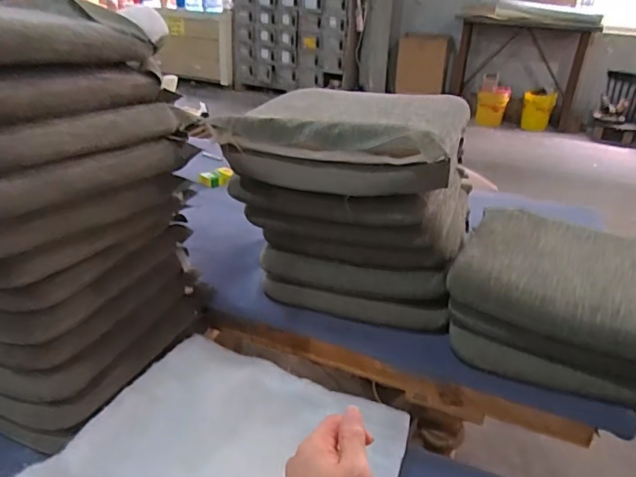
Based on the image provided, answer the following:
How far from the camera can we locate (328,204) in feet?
3.240

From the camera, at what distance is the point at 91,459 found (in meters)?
0.884

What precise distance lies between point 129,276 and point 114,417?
0.877 feet

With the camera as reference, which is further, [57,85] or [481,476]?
[481,476]

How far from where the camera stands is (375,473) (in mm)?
910

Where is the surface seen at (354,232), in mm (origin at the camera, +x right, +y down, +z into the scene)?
(74, -11, 1051)

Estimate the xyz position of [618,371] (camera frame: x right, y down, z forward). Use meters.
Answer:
(0.511, 0.226, 0.873)

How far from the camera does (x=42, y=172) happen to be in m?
0.721

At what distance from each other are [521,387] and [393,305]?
304mm

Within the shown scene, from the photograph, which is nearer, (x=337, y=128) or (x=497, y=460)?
(x=337, y=128)

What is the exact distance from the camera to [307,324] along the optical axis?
3.903 feet

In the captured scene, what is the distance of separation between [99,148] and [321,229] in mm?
453

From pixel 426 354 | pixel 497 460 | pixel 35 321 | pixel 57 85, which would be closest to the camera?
pixel 57 85

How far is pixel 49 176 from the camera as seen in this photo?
73.2 centimetres

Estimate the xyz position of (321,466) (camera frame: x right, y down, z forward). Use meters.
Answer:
(0.003, 0.198, 0.444)

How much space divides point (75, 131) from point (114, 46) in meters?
0.167

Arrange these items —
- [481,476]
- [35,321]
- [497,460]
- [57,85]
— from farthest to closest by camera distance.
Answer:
[497,460] > [481,476] > [35,321] > [57,85]

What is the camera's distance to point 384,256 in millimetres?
1068

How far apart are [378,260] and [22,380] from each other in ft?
2.298

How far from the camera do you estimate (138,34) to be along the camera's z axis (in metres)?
0.895

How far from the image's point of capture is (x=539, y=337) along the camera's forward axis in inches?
35.83

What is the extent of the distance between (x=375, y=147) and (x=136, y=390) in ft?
2.158
